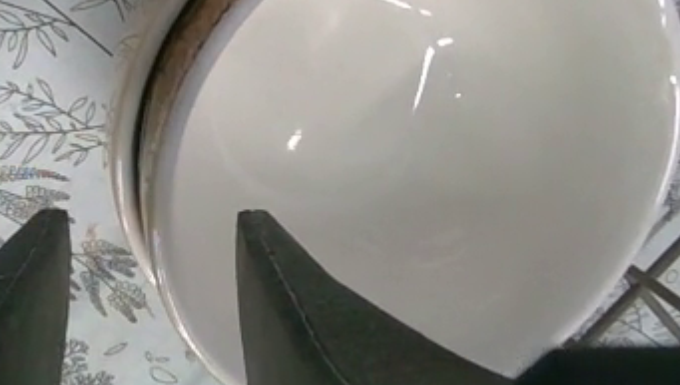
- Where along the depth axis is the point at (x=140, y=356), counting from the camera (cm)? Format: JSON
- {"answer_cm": 27.0}
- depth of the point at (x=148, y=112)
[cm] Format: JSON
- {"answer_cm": 15.7}
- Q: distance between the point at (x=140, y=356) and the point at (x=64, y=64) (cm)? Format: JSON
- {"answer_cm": 10.2}
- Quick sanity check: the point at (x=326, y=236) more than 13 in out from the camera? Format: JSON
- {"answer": false}
